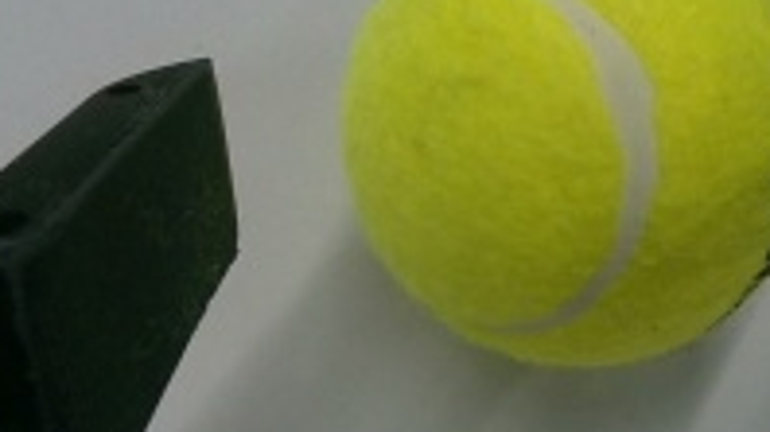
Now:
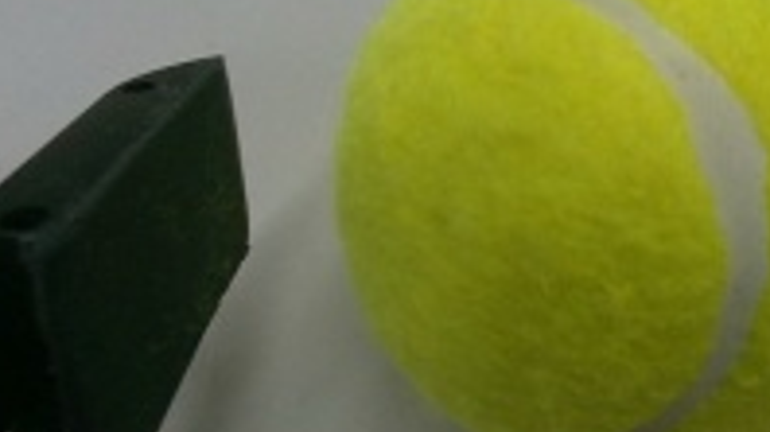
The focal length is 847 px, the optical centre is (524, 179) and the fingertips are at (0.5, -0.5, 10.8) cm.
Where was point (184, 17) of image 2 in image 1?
[206, 19]
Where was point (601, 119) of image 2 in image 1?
[532, 65]
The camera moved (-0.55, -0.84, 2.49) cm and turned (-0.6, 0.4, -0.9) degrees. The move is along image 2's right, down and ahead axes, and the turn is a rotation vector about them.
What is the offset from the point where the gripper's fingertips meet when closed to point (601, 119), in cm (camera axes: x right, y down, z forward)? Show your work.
Match in image 1: (532, 65)
Lens distortion: small
Corrected for the turn = (532, 65) rotated by (0.6, -0.4, 0.9) degrees = (528, 56)
Parallax in x = 528 - 601 = -73 px
Pixels from centre = 528 - 524 = 4 px
Depth = (focal length * move right - pixels from centre * move ahead) / parallax = (847 * (-0.55) - 4 * 2.49) / (-73) = (-465.85 - 9.96) / (-73) = -475.81 / (-73) = 6.5 cm
Right of the camera = (x - centre x) * depth / focal length = (601 - 524) * 6.5 / 847 = 0.6 cm
Down from the camera = (y - centre y) * depth / focal length = (119 - 179) * 6.5 / 847 = -0.5 cm
Offset = (right, down, depth) - fingertips = (0.6, -0.5, 6.5) - (0.5, -0.5, 10.8) = (0.1, 0.0, -4.3) cm
Would the fingertips close on that exact spot? maybe
